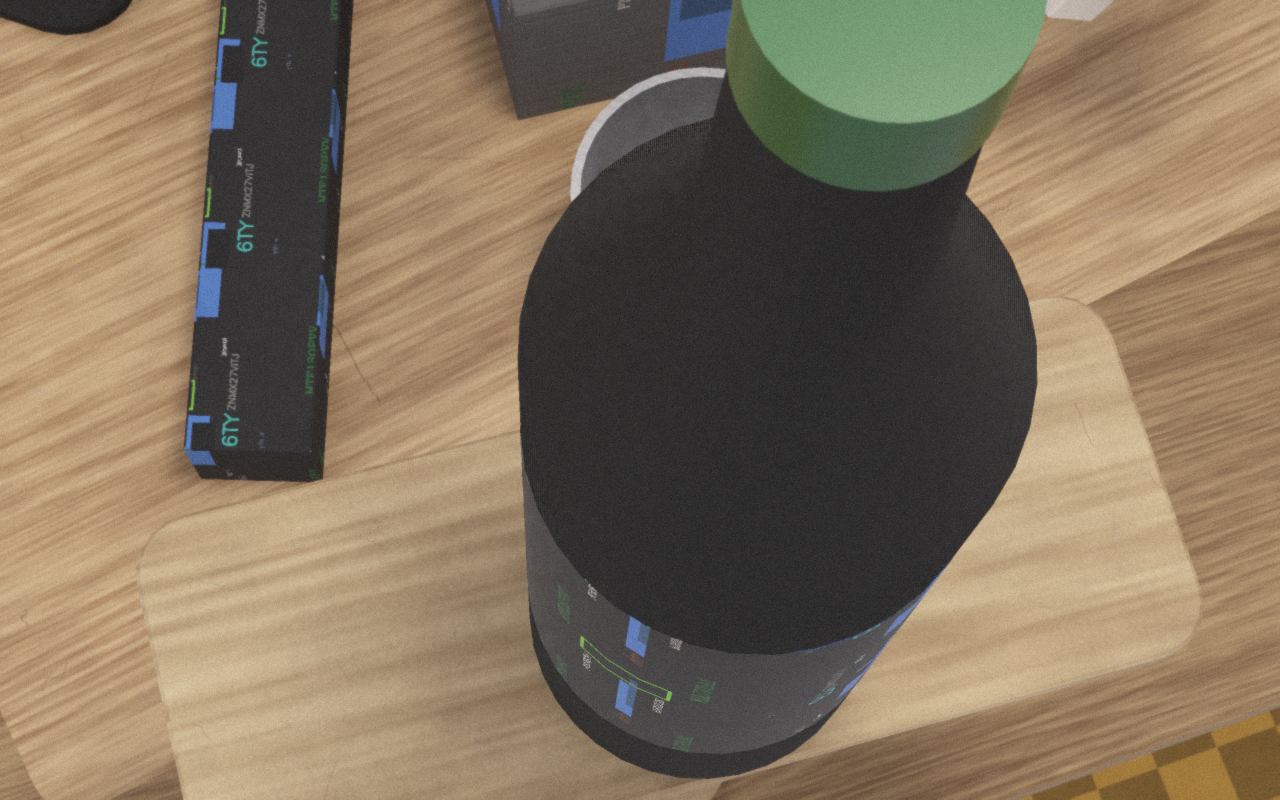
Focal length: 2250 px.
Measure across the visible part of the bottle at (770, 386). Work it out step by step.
True span ≈ 7.4 cm
Edges: (518, 380), (1035, 393)
Span in the image = sqrt((1035 - 518)^2 + (393 - 380)^2) = 517 px
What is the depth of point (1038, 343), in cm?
52.7
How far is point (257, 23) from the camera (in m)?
0.76
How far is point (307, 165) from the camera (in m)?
0.75
